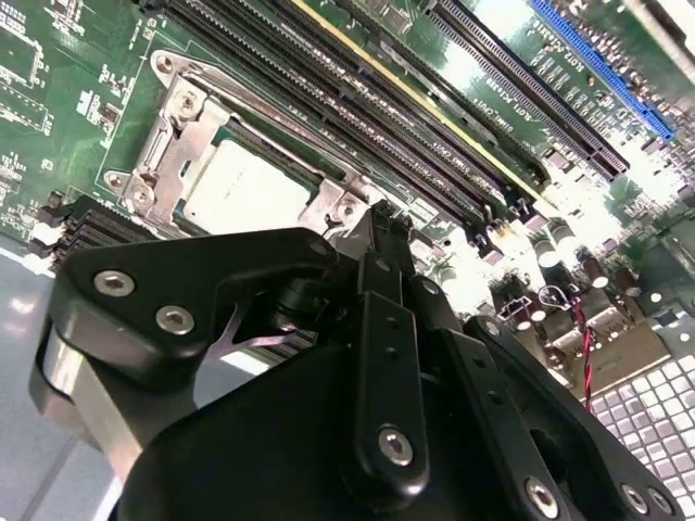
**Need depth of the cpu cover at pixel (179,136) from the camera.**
6.1 inches

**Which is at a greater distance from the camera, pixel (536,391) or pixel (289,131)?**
pixel (289,131)

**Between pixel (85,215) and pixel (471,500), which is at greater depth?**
pixel (85,215)

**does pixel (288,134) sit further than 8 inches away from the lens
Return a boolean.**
false

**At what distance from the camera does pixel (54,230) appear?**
6.8 inches

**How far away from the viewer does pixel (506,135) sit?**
6.0 inches

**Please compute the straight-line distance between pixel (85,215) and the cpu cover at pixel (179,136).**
2.4 inches

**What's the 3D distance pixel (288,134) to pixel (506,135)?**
3.1 inches

